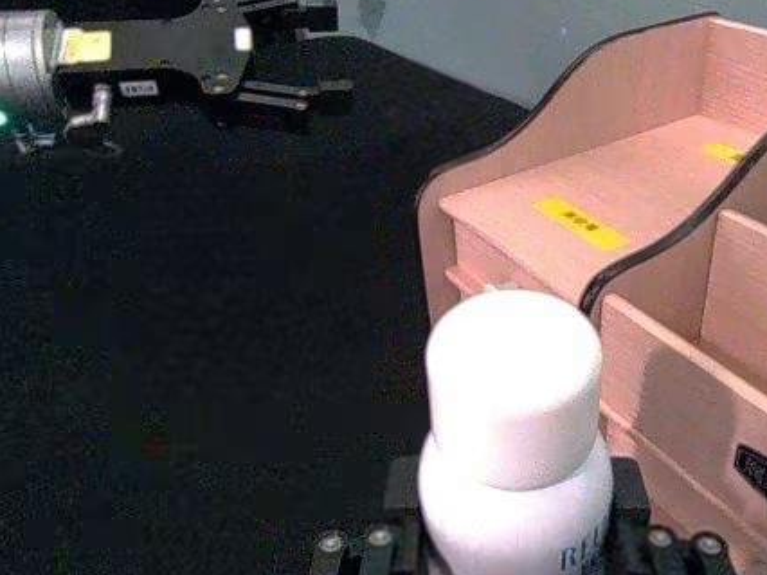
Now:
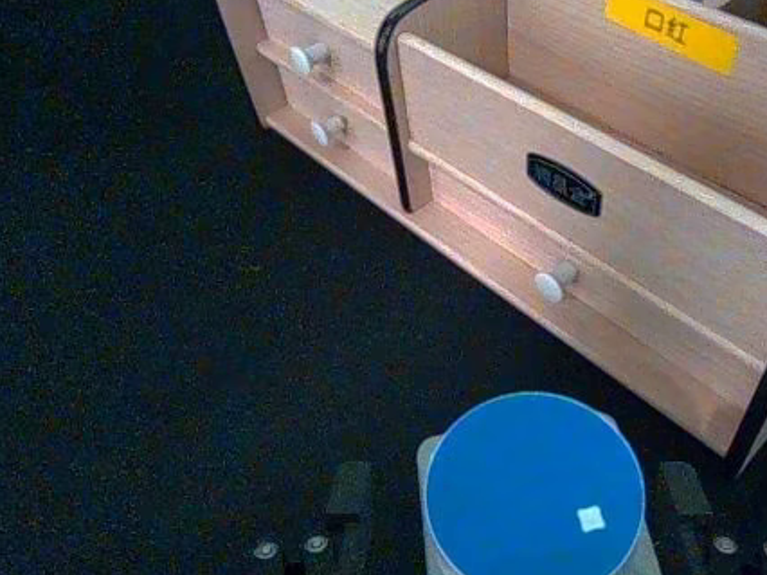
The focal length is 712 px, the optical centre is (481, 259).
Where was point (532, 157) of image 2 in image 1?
[744, 450]
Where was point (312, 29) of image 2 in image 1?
[507, 268]
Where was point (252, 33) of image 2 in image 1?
[443, 258]
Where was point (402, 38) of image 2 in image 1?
[608, 299]
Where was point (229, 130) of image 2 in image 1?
[401, 344]
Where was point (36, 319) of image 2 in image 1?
[190, 518]
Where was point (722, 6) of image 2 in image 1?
out of view
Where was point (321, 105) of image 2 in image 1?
hidden
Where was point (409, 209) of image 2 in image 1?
hidden
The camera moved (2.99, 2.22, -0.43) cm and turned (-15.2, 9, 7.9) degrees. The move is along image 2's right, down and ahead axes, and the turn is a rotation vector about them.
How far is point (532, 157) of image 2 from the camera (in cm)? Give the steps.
In image 1: (744, 450)
Lens distortion: small
With the camera's turn undone = (744, 450) rotated by (15.2, -9, -7.9) degrees = (627, 225)
Parallax in x = 627 - 532 = 95 px
Pixels from centre = 627 - 481 = 146 px
Depth = (focal length · move right - pixels from centre · move ahead) / parallax = (712 · 2.99 - 146 · (-0.43)) / 95 = (2128.88 - (-62.78)) / 95 = 2191.66 / 95 = 23.1 cm
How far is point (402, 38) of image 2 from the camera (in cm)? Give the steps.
In image 1: (608, 299)
Lens distortion: small
With the camera's turn undone = (608, 299) rotated by (15.2, -9, -7.9) degrees = (487, 99)
Parallax in x = 487 - 402 = 85 px
Pixels from centre = 487 - 481 = 6 px
Depth = (focal length · move right - pixels from centre · move ahead) / parallax = (712 · 2.99 - 6 · (-0.43)) / 85 = (2128.88 - (-2.58)) / 85 = 2131.46 / 85 = 25.1 cm
